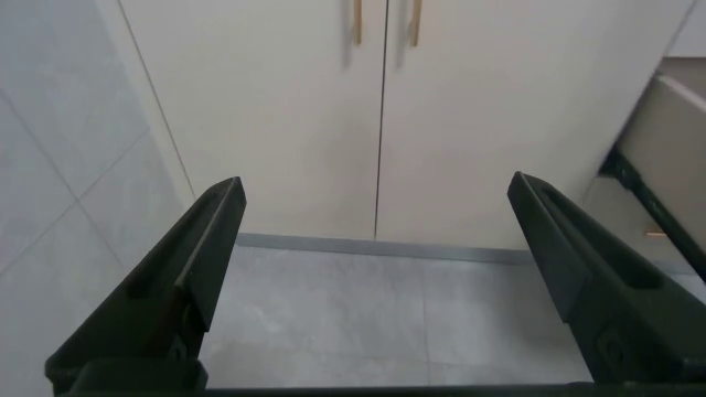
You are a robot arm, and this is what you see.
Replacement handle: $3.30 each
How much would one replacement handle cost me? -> One replacement handle costs $3.30.
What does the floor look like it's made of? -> The floor looks like it's made of smooth tiles, perhaps ceramic or stone.
In terms of depth, which comes first from the camera: the cabinet doors at (441, 99) or the spot at pixel (430, 271)? -> The cabinet doors at (441, 99)
Work out how far the spot at pixel (587, 143) is from the camera's viewpoint. I need it in centimeters. -> 64.8 cm
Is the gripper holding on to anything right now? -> No, nothing
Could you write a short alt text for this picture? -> A black two-fingered gripper is open in front of a pale cupboard with slim handles.
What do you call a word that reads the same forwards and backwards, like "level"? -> A word like that is called a palindrome.
